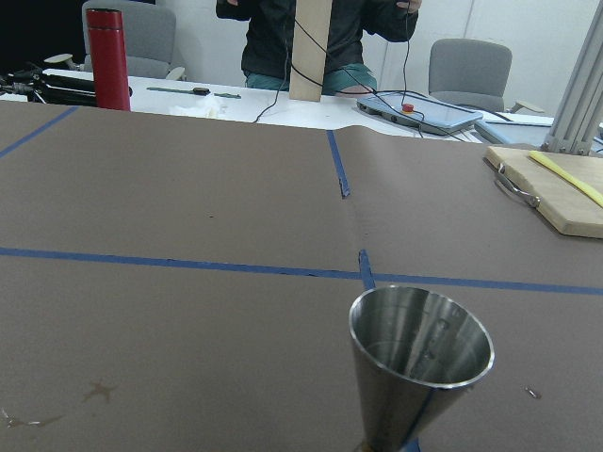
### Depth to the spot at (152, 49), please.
2.14 m.

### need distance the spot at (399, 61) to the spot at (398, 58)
I get 0.02 m.

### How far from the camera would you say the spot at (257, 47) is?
It's roughly 1.54 m from the lens.

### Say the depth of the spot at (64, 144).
Roughly 0.56 m from the viewpoint.

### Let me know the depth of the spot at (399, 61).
About 2.50 m from the camera.

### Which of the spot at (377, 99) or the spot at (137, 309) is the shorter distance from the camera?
The spot at (137, 309) is closer.

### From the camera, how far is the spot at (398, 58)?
Roughly 2.49 m from the viewpoint.

